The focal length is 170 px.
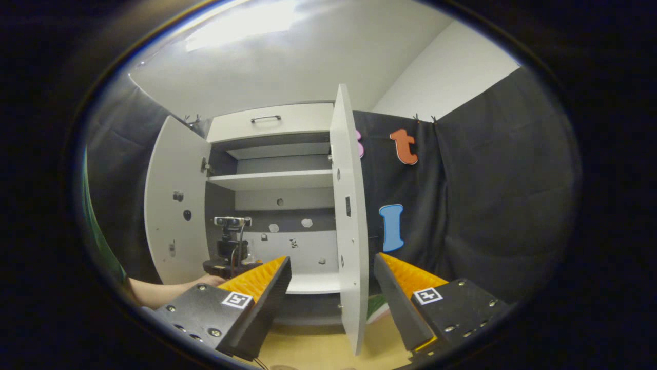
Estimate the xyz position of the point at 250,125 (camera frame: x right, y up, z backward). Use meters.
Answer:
(-0.294, 0.270, -0.522)

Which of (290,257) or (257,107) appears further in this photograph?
(290,257)

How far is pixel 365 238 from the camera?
9.36 inches

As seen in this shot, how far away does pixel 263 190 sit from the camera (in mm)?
770

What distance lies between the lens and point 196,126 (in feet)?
2.583

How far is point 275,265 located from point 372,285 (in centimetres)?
94.0

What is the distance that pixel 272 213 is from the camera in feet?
2.498

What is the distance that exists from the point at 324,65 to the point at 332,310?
263.6 cm

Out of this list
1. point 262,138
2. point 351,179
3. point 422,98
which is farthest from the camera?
point 422,98

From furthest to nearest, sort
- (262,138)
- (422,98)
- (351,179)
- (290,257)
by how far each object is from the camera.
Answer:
1. (422,98)
2. (290,257)
3. (262,138)
4. (351,179)

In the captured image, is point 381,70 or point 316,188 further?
point 381,70

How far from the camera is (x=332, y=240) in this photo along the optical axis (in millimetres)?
772

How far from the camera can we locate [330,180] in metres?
0.637

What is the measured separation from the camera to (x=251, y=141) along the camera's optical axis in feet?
1.821

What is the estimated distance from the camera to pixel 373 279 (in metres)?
0.811

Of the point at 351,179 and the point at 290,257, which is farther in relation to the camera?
the point at 290,257

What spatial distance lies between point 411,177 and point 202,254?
1.169 meters

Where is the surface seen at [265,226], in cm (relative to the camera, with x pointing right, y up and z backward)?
(-31.5, -20.9, -74.6)

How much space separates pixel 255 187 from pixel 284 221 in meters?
0.235

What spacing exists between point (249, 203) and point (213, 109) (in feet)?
8.044

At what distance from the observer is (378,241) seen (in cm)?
85.6

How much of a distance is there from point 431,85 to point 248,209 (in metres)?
1.994

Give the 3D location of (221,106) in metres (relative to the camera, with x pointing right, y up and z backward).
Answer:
(-1.724, 1.500, -1.903)
